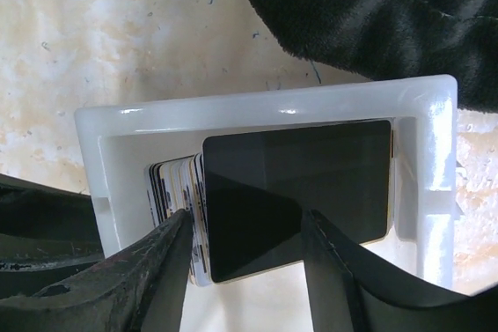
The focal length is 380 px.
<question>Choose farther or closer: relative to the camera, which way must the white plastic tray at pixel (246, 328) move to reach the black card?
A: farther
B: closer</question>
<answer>B: closer</answer>
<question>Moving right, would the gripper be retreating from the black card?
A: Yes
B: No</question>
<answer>B: No</answer>
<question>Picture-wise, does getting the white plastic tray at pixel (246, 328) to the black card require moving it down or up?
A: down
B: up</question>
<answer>B: up</answer>
